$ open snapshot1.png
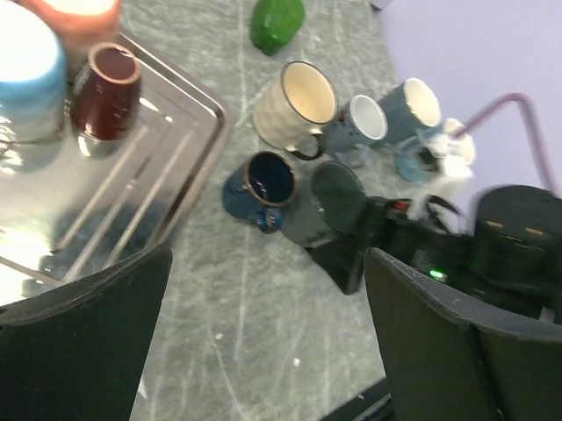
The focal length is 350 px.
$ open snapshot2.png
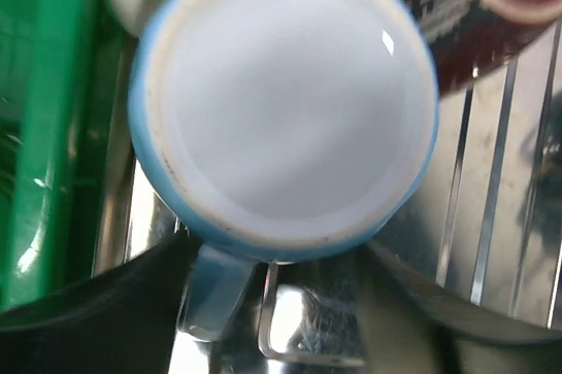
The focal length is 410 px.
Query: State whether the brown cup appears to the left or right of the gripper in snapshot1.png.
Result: left
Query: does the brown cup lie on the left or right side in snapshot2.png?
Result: right
